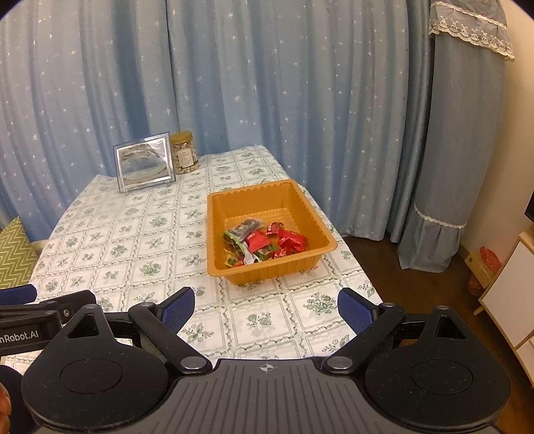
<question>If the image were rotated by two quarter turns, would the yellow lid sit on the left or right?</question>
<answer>right</answer>
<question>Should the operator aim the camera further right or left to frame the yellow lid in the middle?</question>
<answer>left</answer>
